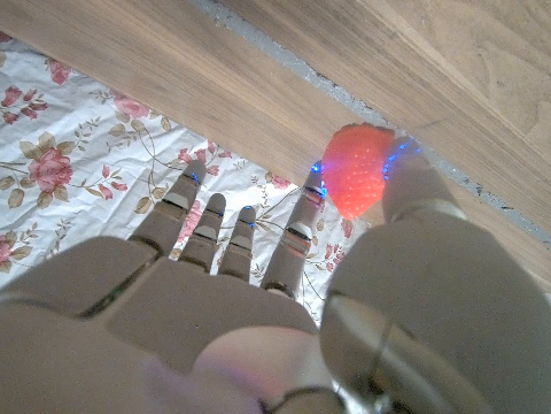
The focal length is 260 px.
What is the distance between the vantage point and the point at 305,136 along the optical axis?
34.7cm

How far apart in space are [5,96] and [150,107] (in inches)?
7.69

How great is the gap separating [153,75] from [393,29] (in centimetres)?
28.0

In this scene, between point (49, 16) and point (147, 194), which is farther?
point (147, 194)

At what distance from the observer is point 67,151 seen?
37.6 cm

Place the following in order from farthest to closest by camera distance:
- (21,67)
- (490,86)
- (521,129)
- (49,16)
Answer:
(21,67) → (49,16) → (521,129) → (490,86)

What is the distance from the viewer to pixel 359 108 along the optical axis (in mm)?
266

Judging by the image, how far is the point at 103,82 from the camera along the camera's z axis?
384 millimetres

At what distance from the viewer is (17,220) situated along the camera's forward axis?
343 mm

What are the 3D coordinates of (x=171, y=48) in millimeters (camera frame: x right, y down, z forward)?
(-110, -153, 268)

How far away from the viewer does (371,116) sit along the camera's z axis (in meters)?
0.273

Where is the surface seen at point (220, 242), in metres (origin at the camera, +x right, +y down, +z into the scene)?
(-0.102, 0.060, 0.465)

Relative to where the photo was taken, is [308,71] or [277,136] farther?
[277,136]

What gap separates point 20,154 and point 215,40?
0.340m

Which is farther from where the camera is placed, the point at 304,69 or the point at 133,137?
the point at 133,137

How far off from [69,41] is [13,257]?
0.283 metres

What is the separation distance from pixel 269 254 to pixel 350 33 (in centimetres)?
36.4

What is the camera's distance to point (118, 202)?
1.308ft

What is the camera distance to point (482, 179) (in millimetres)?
314

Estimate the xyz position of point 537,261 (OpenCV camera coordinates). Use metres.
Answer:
(0.465, 0.091, 0.490)

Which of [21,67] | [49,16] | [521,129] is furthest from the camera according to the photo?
[21,67]

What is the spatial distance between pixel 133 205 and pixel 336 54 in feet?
1.175

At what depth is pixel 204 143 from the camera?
462 millimetres
